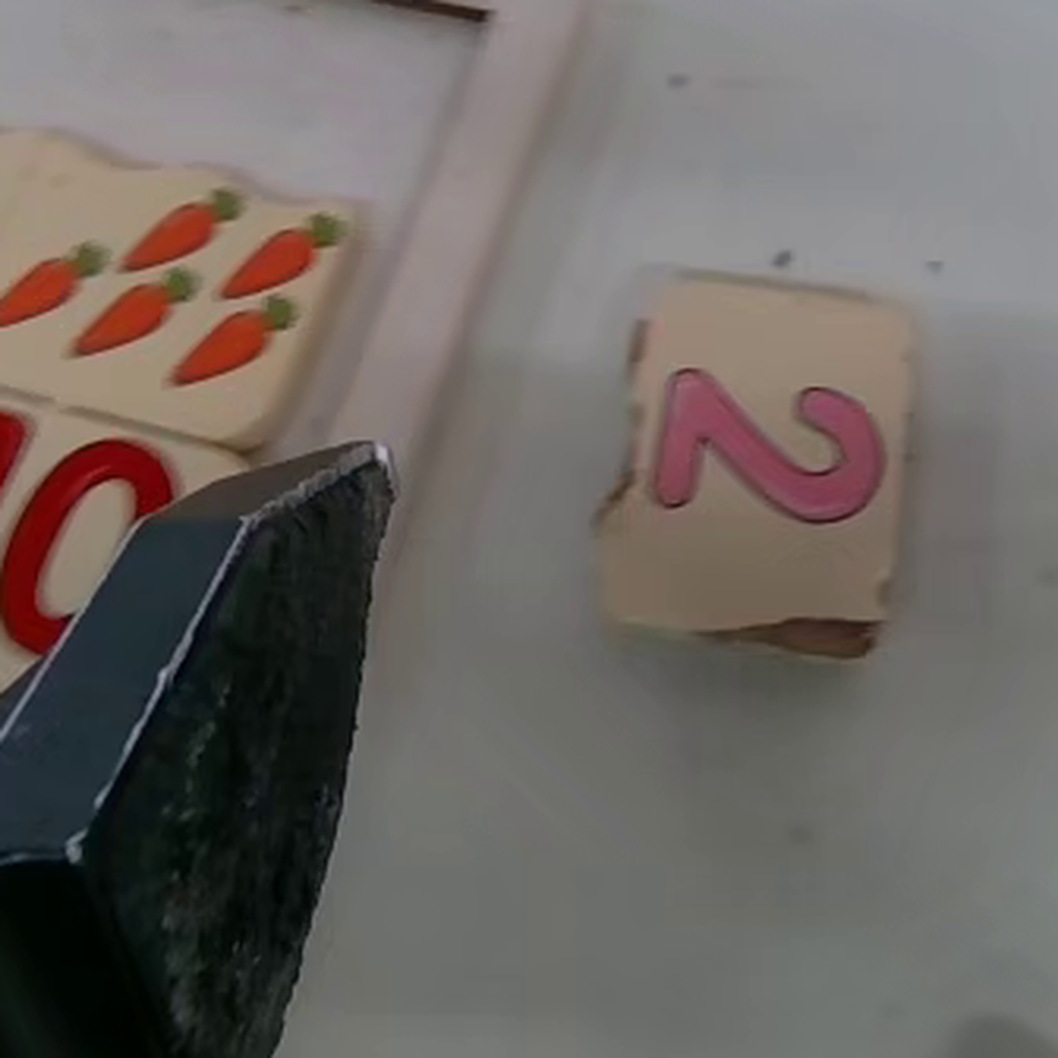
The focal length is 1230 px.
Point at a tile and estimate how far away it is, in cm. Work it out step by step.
Pixel: (750, 514)
Opposite edges: (632, 440), (903, 485)
Apparent size = √((903 - 632)² + (485 - 440)²) = 275 px
Actual size ≈ 2.6 cm
Distance from the camera = focal length · actual size / apparent size = 1230 · 2.6 / 275 = 11.6 cm
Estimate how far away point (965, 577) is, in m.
0.114
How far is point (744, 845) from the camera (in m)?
0.106
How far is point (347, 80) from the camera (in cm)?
13.7
